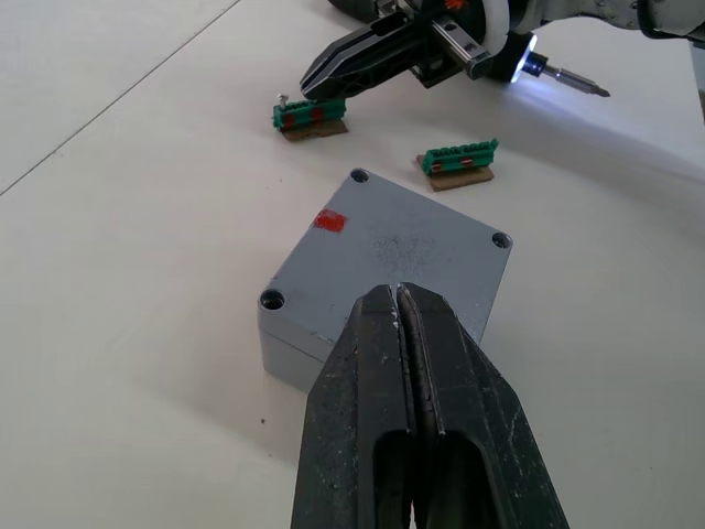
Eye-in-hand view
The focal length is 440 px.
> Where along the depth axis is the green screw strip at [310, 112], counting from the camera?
24.6 centimeters.
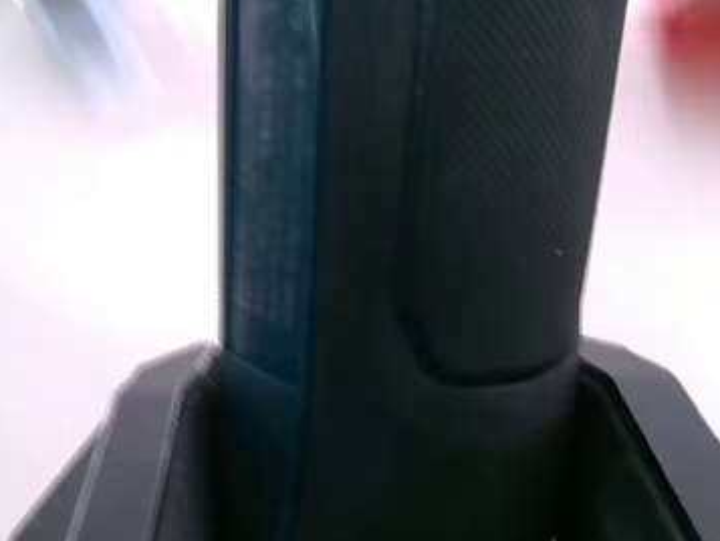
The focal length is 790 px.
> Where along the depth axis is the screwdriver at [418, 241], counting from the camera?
6.4 centimeters.
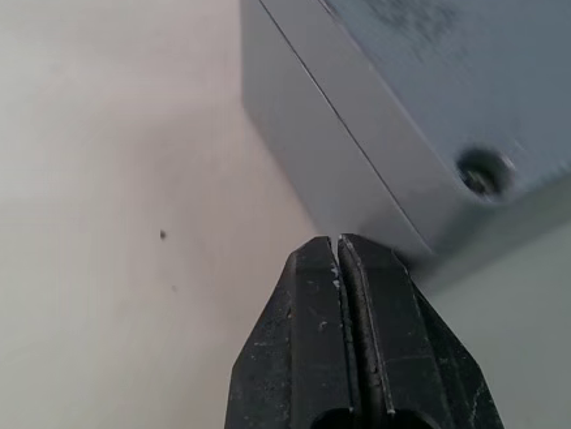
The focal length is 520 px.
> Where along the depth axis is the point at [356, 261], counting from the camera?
7.7 centimeters.
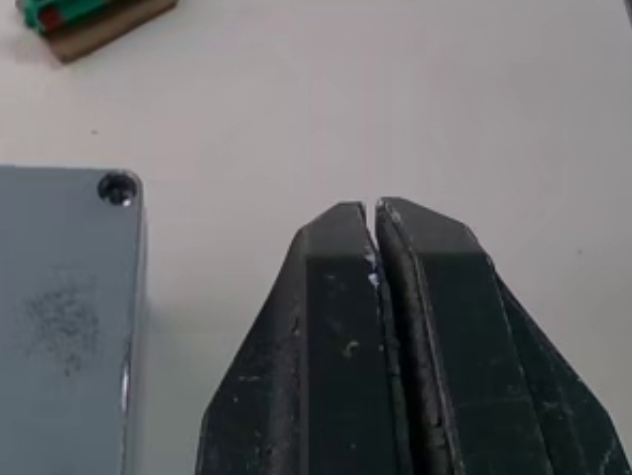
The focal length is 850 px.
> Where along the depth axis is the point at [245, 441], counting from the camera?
6.4 centimeters.
